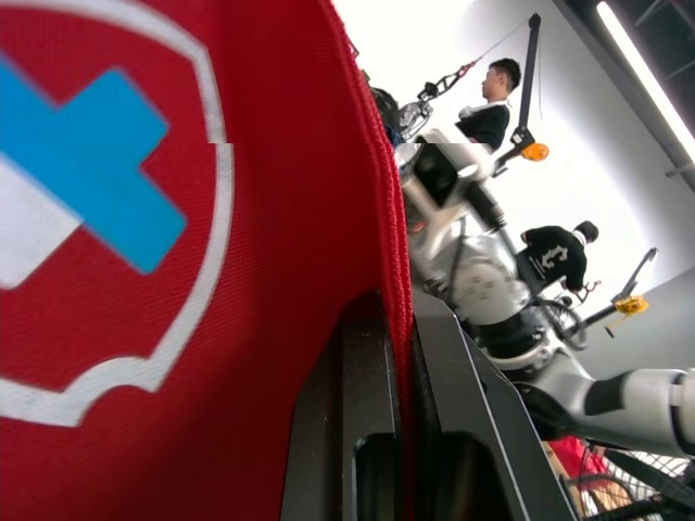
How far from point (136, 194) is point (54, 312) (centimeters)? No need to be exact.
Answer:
3
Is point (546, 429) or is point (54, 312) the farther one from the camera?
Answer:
point (546, 429)
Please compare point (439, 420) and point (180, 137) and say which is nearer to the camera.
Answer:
point (439, 420)
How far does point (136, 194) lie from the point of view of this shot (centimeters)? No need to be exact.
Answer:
11
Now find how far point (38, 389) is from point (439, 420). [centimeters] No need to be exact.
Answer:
8
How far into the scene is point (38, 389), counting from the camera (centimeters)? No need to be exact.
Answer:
9
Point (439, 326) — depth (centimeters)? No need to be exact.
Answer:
7
